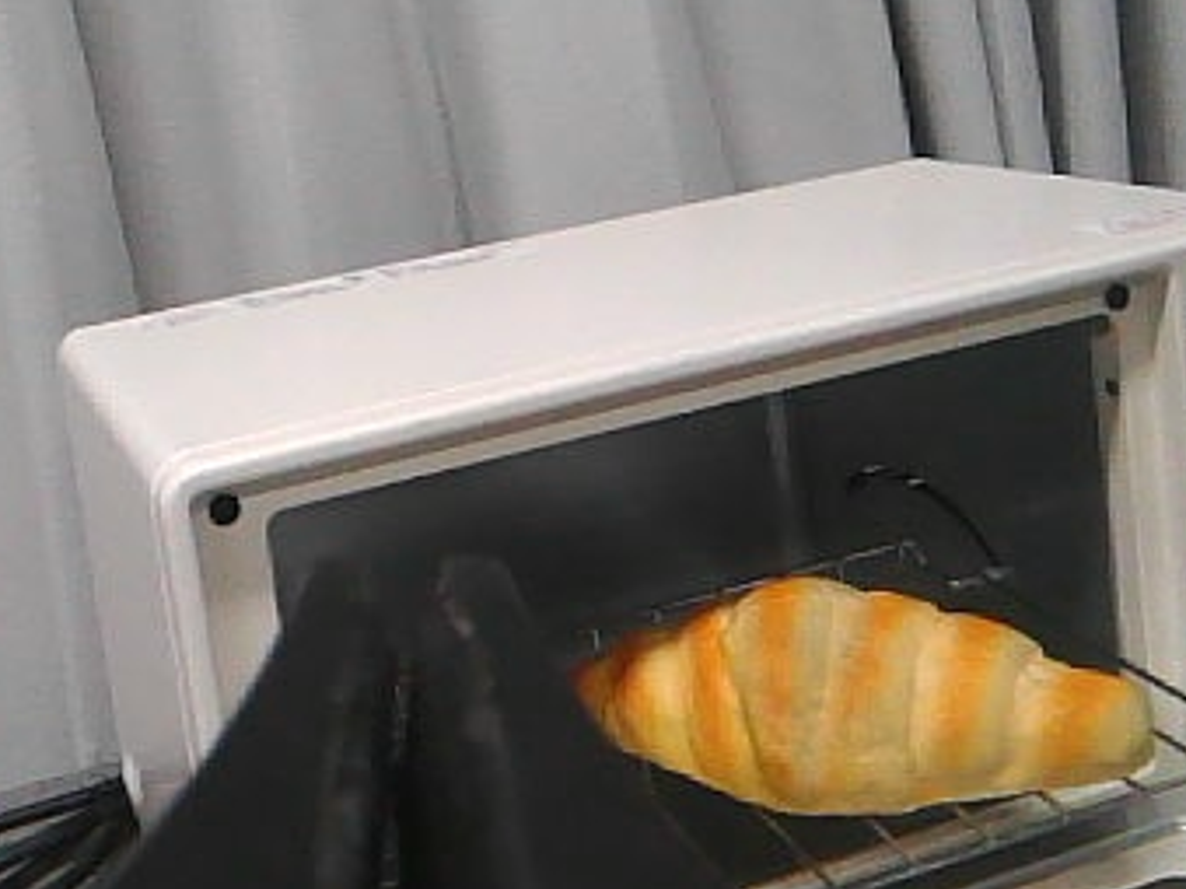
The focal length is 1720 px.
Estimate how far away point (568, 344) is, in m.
0.48
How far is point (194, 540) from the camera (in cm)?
41.7
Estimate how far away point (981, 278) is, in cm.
48.5
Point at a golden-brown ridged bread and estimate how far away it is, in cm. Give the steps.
Pixel: (806, 694)
Endpoints: (864, 593), (864, 810)
Apparent size = 810 - 593 = 217 px
Physical size ~ 5.6 cm
Distance from the camera = focal length * physical size / apparent size = 1720 * 5.6 / 217 = 44.4 cm
